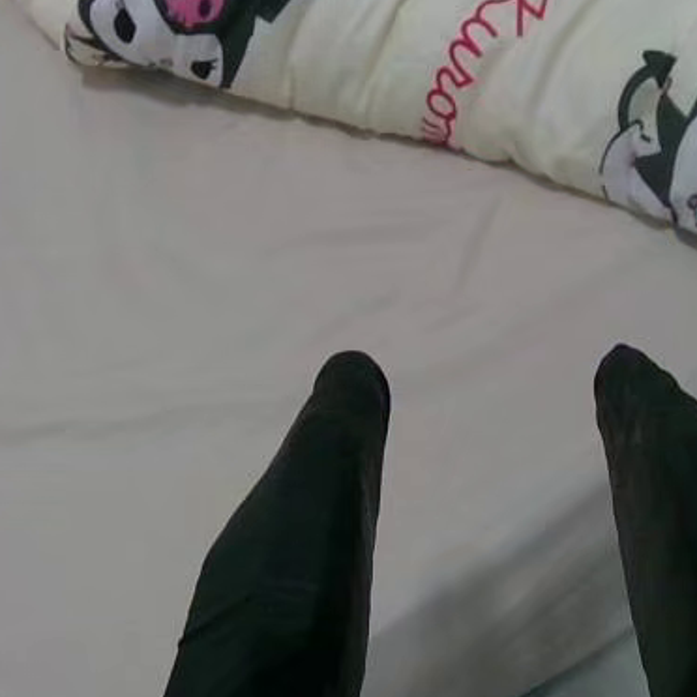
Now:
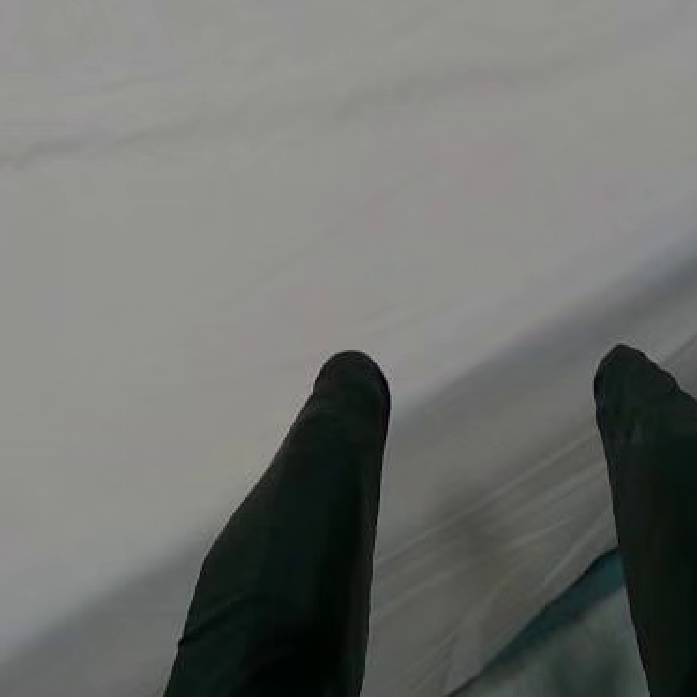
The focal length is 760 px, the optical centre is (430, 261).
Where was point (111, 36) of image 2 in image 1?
[84, 320]
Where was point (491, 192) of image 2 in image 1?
hidden
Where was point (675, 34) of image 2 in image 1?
[513, 357]
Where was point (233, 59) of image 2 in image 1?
[188, 353]
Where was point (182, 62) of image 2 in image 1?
[146, 353]
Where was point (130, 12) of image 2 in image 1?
[98, 297]
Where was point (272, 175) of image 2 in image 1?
[224, 466]
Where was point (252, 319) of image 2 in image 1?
hidden
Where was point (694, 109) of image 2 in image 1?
[524, 422]
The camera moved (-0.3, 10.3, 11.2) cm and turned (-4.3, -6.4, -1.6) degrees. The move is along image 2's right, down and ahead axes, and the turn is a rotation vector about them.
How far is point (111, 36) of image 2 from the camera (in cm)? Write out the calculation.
Same point in image 1: (84, 320)
Lens distortion: small
Without the rotation = (84, 320) rotated by (4.3, 6.4, 1.6) degrees = (182, 253)
Parallax in y = 253 - 36 = 217 px
Pixels from centre = 253 - 261 = -8 px
Depth = (focal length × move down - pixels from centre × move ahead) / parallax = (760 × 10.3 - (-8) × 11.2) / 217 = (7828 - (-89.6)) / 217 = 7917.6 / 217 = 36.5 cm
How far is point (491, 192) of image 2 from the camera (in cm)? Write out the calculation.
Same point in image 1: hidden, so can't triangulate
Depth by eye ≈ 25.3 cm
